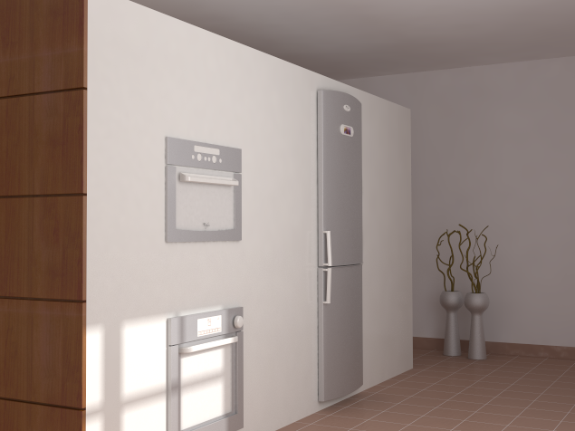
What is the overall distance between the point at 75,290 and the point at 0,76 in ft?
3.08

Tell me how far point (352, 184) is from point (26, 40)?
8.05 ft

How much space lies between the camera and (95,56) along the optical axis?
305 cm

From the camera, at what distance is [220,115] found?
3834 millimetres

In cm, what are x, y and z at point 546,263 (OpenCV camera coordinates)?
(216, 40, 677)

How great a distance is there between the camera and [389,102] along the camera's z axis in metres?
5.85

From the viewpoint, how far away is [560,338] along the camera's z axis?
22.0 feet

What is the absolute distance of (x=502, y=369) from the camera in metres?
6.14

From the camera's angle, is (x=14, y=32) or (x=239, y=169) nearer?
(x=14, y=32)

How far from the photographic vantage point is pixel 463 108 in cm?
712

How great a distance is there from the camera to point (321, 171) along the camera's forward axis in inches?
187

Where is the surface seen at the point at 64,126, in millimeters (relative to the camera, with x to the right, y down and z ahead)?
(-849, -340, 3037)

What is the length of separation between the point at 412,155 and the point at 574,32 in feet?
6.26

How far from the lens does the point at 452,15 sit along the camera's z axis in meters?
5.40

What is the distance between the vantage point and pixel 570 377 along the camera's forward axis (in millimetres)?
5848

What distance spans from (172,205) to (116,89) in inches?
22.9

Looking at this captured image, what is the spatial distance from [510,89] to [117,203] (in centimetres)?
468

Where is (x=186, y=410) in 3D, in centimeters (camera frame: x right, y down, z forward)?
(-44, 86, 355)

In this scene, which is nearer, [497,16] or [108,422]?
[108,422]

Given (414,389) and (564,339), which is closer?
(414,389)

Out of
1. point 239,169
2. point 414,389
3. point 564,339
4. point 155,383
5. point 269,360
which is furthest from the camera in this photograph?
point 564,339

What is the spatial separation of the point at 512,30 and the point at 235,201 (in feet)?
9.63

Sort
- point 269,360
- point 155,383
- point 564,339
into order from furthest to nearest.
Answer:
point 564,339 > point 269,360 > point 155,383
